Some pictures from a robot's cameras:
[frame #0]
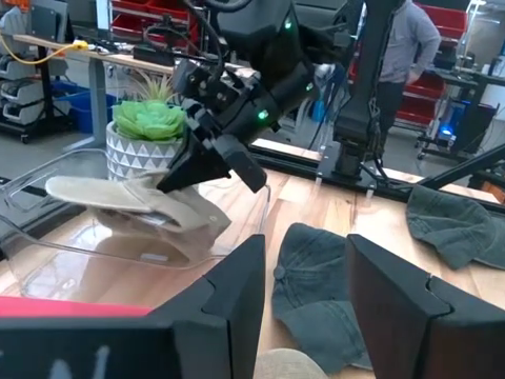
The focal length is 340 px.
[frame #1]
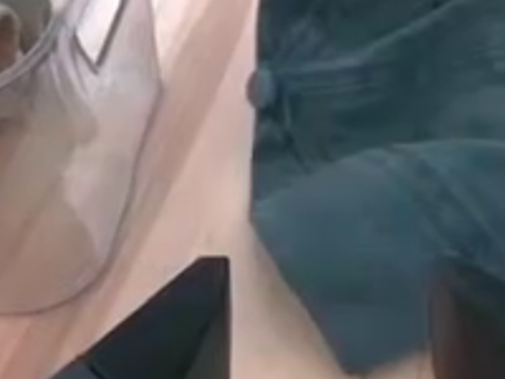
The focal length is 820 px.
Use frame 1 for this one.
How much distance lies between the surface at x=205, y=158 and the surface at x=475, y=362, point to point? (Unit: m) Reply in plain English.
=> The actual distance between the surface at x=205, y=158 and the surface at x=475, y=362 is close to 0.253 meters.
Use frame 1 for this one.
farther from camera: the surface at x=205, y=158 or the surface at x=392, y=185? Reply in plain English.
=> Ranking the surface at x=205, y=158 and the surface at x=392, y=185 by depth, the farther comes out as the surface at x=205, y=158.
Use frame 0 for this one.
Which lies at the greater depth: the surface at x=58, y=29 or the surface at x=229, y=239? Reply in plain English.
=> Of the surface at x=58, y=29 and the surface at x=229, y=239, the camera is farther from the surface at x=58, y=29.
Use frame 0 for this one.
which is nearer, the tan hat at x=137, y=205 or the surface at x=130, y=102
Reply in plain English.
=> Between the tan hat at x=137, y=205 and the surface at x=130, y=102, the lens is nearest to the tan hat at x=137, y=205.
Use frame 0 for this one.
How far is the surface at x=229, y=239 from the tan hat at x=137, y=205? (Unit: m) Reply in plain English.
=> As the crow flies, the surface at x=229, y=239 to the tan hat at x=137, y=205 is 0.184 meters.
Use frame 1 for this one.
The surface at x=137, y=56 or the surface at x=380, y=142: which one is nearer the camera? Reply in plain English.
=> Looking at the surface at x=137, y=56 and the surface at x=380, y=142, what sits nearer the lens is the surface at x=380, y=142.
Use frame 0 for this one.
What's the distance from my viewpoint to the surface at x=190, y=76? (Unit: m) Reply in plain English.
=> Along the camera's viewing axis, the surface at x=190, y=76 is 0.318 meters out.
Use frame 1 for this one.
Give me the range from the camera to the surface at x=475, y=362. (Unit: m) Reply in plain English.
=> The surface at x=475, y=362 is at a depth of 0.087 meters.
